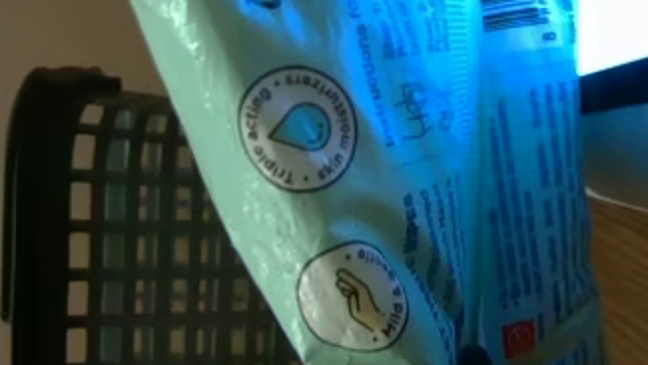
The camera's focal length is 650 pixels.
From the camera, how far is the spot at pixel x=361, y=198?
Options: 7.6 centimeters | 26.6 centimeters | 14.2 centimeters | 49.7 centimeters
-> 7.6 centimeters
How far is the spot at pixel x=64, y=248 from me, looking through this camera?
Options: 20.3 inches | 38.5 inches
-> 20.3 inches
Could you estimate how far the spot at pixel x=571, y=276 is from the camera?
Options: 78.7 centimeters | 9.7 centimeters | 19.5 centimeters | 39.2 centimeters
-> 9.7 centimeters
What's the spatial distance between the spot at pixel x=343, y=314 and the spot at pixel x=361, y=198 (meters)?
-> 0.013 meters
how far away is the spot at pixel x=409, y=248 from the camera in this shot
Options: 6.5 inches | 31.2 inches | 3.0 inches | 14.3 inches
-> 3.0 inches
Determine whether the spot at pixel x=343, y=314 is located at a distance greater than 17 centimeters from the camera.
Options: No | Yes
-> No
